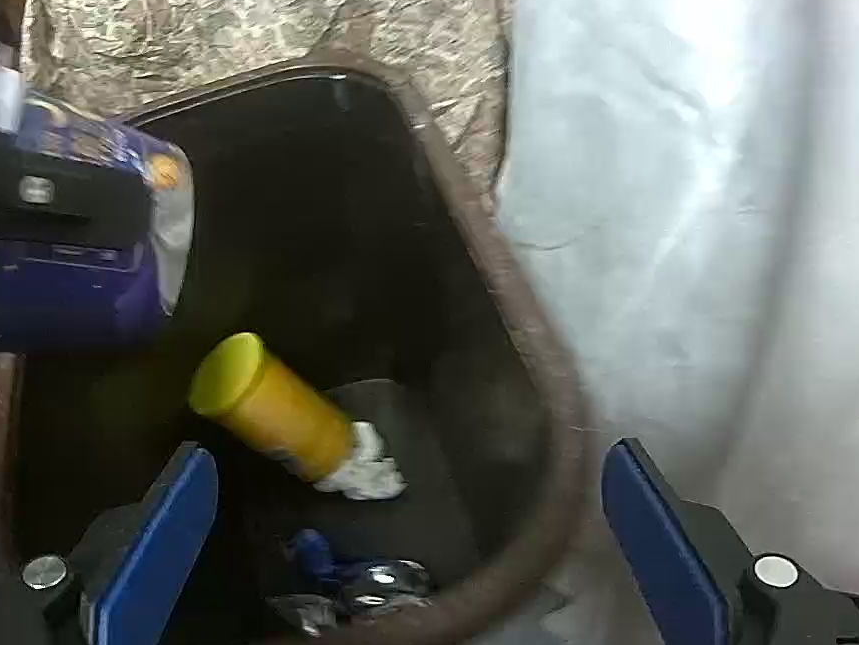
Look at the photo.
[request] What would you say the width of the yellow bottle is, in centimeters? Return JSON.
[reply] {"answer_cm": 6.0}
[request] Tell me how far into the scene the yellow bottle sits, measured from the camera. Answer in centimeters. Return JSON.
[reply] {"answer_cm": 41.6}
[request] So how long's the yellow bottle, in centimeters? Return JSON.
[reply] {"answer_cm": 12.7}
